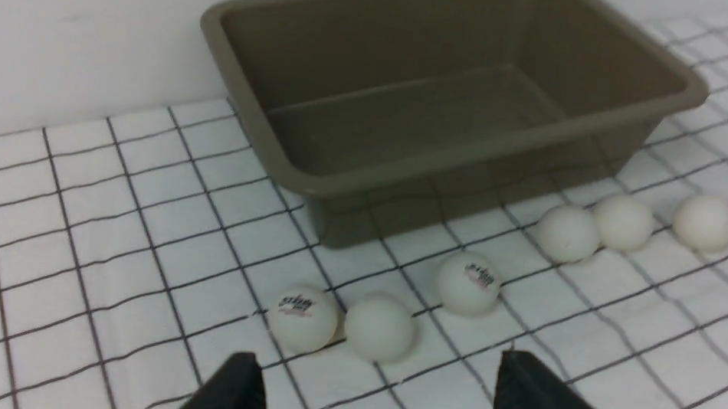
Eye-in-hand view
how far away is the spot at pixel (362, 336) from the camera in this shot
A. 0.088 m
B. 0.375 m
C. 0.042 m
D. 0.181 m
B. 0.375 m
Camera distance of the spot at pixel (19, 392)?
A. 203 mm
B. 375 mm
B. 375 mm
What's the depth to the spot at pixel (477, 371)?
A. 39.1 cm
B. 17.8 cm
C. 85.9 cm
A. 39.1 cm
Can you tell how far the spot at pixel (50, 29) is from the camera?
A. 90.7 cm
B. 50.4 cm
B. 50.4 cm
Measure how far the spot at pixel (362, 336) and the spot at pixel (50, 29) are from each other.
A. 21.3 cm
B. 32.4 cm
B. 32.4 cm
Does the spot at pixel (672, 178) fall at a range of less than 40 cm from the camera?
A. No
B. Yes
A. No
